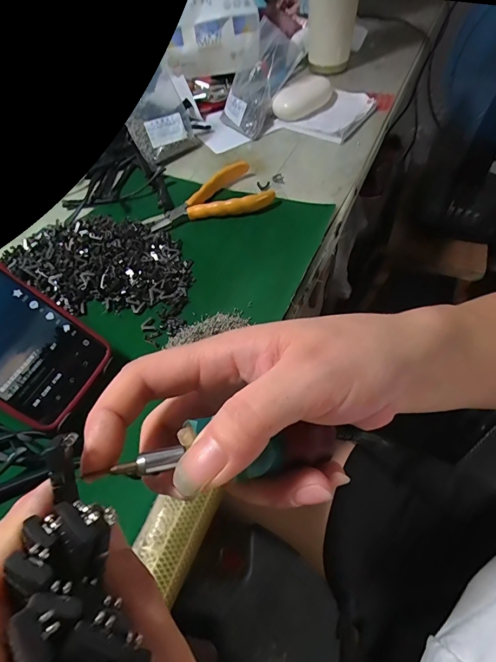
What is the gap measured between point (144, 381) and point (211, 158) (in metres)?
0.423

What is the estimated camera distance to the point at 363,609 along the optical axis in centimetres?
34.8

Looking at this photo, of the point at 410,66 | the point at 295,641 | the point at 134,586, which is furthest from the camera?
the point at 295,641

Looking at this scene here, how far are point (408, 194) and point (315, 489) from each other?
39.72 inches

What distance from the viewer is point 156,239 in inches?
15.58

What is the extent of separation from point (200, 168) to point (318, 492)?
44.5cm

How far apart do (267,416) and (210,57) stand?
2.104ft

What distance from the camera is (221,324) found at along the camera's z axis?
12.91 inches

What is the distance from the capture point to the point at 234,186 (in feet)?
1.502

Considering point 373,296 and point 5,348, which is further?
point 373,296

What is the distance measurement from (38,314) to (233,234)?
213 millimetres

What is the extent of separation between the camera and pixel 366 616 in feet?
1.122

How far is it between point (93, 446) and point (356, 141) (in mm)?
510

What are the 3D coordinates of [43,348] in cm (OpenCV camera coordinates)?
(-15.3, 1.3, 28.0)

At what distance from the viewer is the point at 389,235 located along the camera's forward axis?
0.882 metres

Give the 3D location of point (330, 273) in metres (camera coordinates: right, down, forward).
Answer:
(0.189, -0.133, 0.865)

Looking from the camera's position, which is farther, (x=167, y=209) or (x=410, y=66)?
(x=410, y=66)

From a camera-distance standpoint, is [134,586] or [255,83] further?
[255,83]

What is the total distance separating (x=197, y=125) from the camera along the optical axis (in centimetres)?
53.6

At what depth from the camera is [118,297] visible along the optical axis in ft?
1.151

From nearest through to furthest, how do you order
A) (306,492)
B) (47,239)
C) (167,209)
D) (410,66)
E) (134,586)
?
(134,586), (306,492), (47,239), (167,209), (410,66)

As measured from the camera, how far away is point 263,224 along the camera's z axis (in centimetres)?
41.0

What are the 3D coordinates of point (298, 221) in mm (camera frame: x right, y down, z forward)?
(55, -119, 406)
